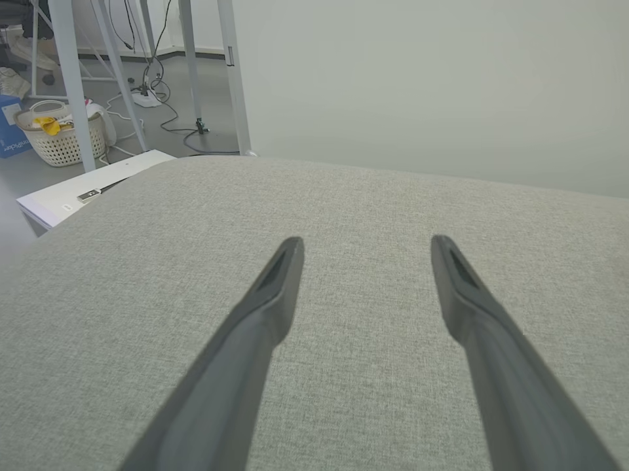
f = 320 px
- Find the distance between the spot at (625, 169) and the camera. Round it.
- 0.48 meters
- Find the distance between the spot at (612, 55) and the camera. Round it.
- 0.40 meters
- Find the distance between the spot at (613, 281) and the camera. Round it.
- 0.22 meters
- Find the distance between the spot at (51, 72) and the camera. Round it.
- 1.90 meters
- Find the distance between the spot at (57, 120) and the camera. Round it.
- 1.04 meters
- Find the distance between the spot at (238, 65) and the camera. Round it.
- 0.59 meters
